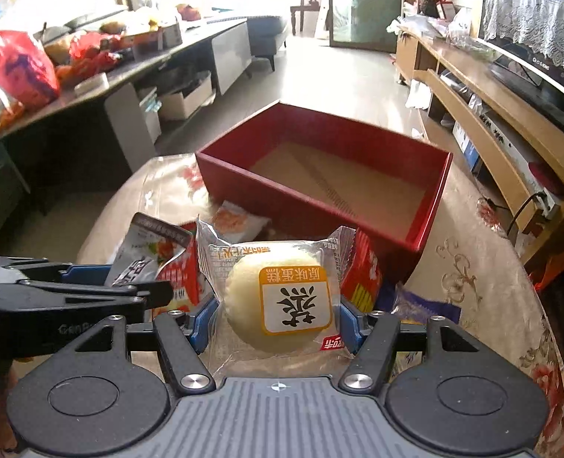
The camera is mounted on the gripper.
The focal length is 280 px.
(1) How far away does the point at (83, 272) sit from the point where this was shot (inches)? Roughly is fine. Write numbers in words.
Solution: Six inches.
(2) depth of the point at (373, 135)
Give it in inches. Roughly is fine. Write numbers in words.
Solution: Fourteen inches.
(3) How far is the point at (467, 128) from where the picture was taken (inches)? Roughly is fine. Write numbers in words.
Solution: Nineteen inches.
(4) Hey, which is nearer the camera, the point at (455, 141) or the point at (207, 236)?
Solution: The point at (207, 236).
